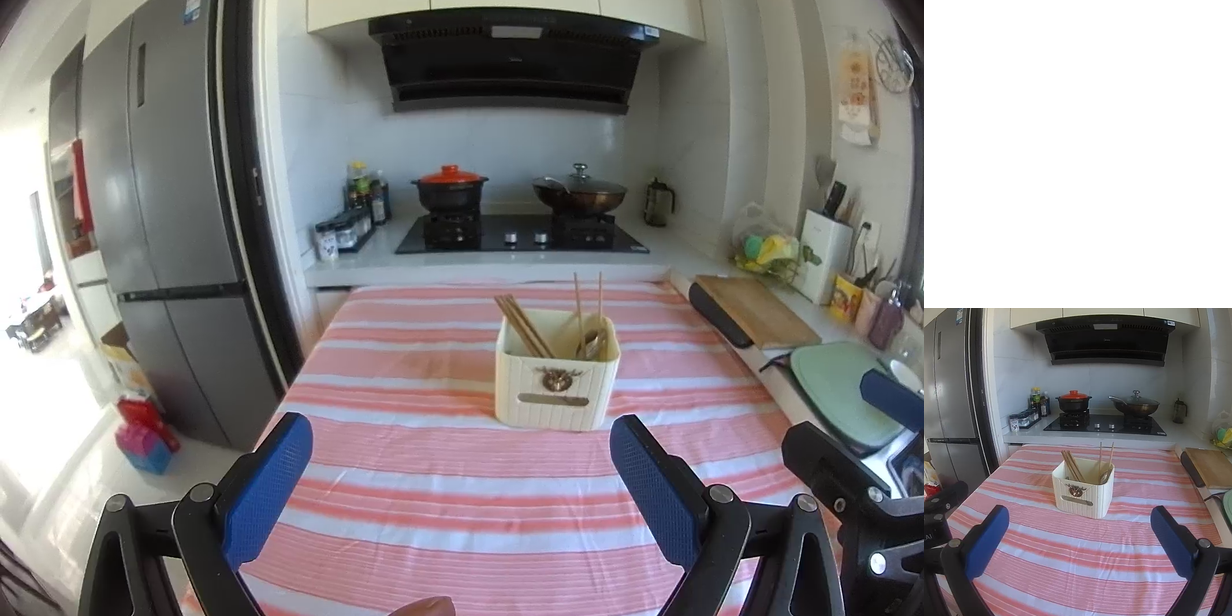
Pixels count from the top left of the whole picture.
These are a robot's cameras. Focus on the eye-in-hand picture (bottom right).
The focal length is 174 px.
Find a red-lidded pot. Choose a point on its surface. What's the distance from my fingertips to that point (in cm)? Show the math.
Where the fingertips would meet: pixel (1080, 502), depth ≈ 12.9 cm
Red-lidded pot: pixel (1074, 401), depth ≈ 108.9 cm
Ahead = object depth − fingertip depth = 108.9 − 12.9 = 96.0 cm
Right of the fingertips ≈ -3.4 cm
Down from the fingertips ≈ -38.5 cm
Straight-line distance = √(ahead² + right² + down²) = √(96.0² + (-3.4)² + (-38.5)²) = 103.5 cm
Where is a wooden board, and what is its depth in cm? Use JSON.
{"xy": [1215, 468], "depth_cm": 53.4}
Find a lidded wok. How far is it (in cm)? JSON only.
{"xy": [1135, 405], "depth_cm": 96.3}
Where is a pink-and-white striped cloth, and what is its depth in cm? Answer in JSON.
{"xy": [1082, 556], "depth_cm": 36.7}
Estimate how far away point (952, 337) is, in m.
0.721
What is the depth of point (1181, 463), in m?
0.740
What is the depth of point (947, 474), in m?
1.290
